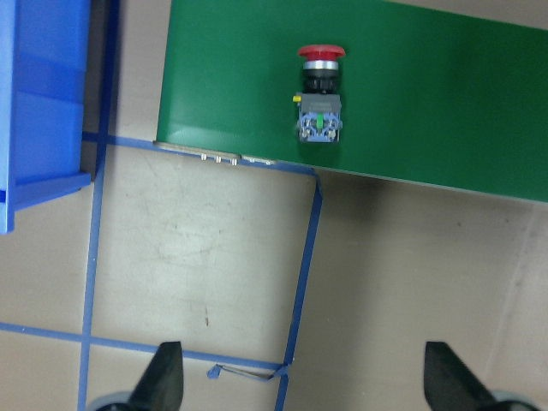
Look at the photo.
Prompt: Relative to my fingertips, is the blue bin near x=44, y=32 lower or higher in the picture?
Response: Higher

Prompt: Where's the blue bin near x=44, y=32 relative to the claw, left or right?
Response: Left

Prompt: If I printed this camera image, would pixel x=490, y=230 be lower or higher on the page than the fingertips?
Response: Higher

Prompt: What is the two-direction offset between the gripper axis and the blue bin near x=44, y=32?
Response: Left: 8 inches, up: 7 inches

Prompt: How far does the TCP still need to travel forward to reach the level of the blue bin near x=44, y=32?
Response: 7 inches

